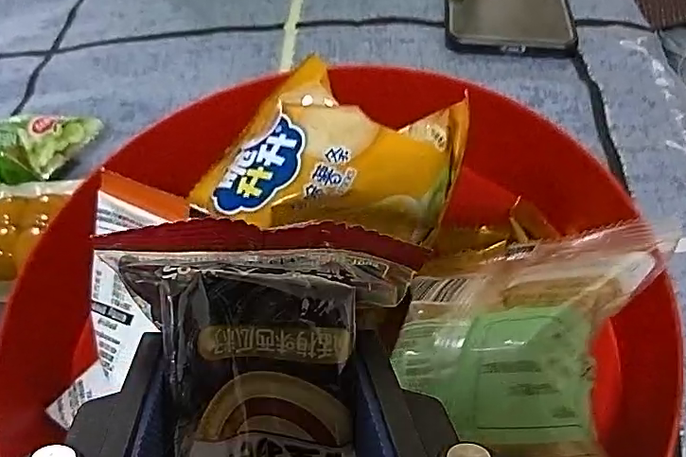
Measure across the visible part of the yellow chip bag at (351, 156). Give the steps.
True size ≈ 7.6 cm
Opposite edges: (242, 131), (455, 181)
Size in the image = √((455 - 242)² + (181 - 131)²) = 219 px
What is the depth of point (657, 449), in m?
0.116
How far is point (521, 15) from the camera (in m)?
0.294
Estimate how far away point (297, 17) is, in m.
0.342
